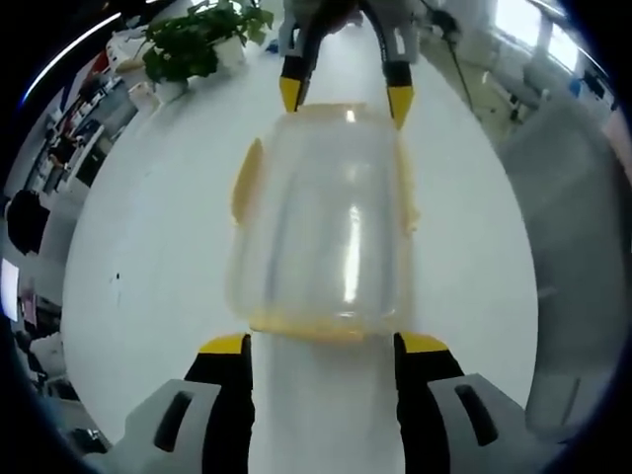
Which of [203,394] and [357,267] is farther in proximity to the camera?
[357,267]

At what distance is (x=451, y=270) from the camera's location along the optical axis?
0.165m

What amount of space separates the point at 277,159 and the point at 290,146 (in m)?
0.025

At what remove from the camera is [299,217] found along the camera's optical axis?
0.205 m

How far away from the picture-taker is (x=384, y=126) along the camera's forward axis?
23.9 cm

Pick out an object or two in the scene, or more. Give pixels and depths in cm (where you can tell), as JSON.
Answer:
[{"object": "yellow side latch", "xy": [244, 178], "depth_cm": 23.5}, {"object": "white bench", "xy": [148, 296], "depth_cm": 19.6}, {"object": "clear plastic food container", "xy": [321, 222]}, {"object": "potted plant", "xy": [197, 40]}]

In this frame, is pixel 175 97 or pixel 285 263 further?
pixel 175 97

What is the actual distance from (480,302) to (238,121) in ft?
1.337

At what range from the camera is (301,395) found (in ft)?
0.469

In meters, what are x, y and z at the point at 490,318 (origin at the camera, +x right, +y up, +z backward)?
(0.160, -0.077, -0.141)

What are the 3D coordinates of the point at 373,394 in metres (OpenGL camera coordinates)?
(0.043, -0.132, -0.136)

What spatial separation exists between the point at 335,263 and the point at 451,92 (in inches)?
15.06

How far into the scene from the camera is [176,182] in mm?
260

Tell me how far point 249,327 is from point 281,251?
78mm

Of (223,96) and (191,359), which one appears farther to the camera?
(223,96)

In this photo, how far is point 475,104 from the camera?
131.8 centimetres

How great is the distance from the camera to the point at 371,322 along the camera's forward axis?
0.161 metres

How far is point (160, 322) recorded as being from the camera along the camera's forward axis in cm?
18.1
